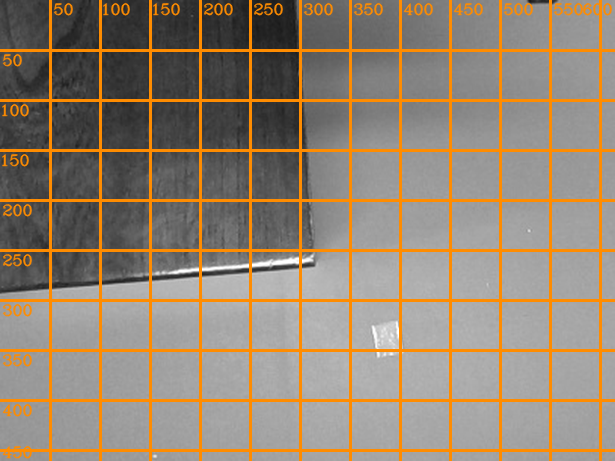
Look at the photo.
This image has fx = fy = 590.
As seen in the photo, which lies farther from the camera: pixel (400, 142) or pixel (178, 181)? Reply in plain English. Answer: Probably pixel (400, 142).
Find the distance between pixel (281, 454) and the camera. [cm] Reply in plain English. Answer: Depth: 53.6 cm.
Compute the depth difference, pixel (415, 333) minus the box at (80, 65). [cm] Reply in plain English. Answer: Approximately 19.6 cm.
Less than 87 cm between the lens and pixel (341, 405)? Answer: Yep
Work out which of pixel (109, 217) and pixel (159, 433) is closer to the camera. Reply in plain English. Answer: Pixel (109, 217) is the nearer one.
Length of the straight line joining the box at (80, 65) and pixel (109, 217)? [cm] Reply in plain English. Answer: I'd say 9.1 cm.
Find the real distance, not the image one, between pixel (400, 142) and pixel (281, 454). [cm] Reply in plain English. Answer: Around 30.1 cm.
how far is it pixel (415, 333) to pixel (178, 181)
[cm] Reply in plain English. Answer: It comes to 29.0 cm.
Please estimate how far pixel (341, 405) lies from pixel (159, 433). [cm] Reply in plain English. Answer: About 16.2 cm apart.
